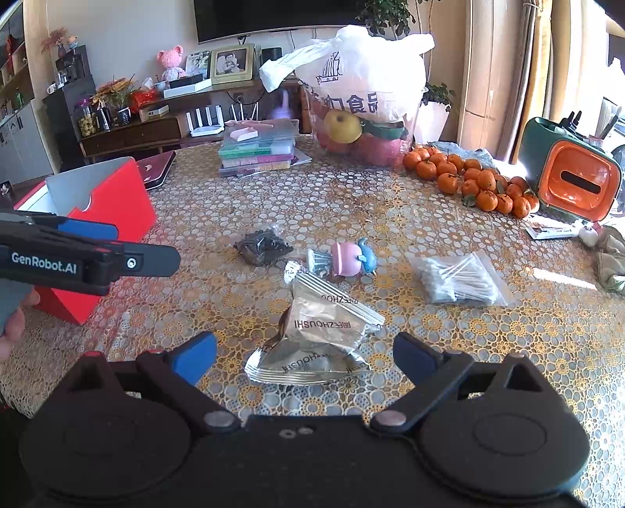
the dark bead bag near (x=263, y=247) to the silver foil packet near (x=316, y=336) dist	13.4 cm
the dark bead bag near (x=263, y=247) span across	4.4 cm
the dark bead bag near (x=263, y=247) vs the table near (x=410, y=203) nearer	The dark bead bag
